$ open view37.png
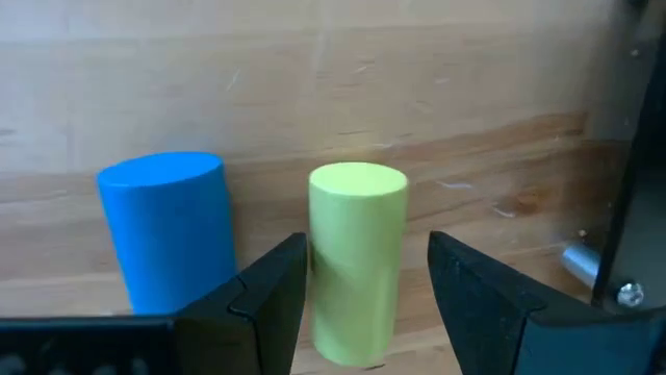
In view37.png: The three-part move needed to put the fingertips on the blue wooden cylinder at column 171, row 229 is 5.5 cm left, 1.4 cm up and 1.6 cm back.
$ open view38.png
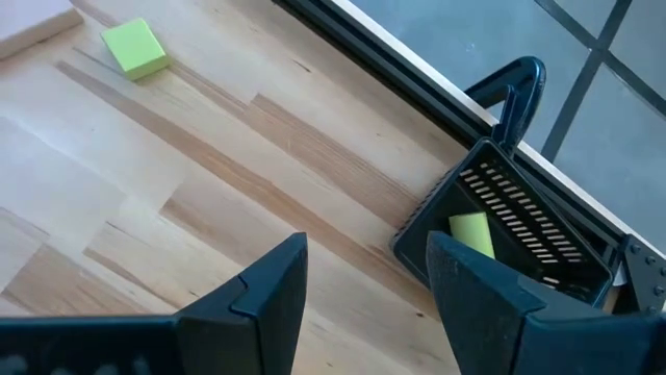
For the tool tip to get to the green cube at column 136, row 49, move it 14.9 cm left, 6.5 cm up and 15.1 cm forward.
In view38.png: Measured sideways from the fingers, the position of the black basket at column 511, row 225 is 13.6 cm right.
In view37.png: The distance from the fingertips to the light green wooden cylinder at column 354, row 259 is 1.2 cm.
